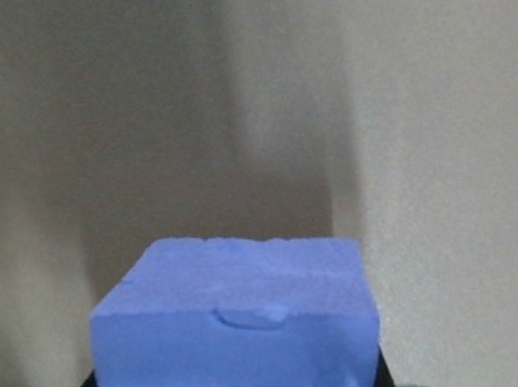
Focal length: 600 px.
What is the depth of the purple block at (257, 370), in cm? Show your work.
Real span ≈ 5.4 cm
Edge pixels: (95, 370), (375, 370)
Apparent span = 375 - 95 = 280 px
Depth = focal length · real span / apparent span = 600 · 5.4 / 280 = 11.6 cm
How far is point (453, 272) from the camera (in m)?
0.195
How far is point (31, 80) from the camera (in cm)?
18.1
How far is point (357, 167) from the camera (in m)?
0.190
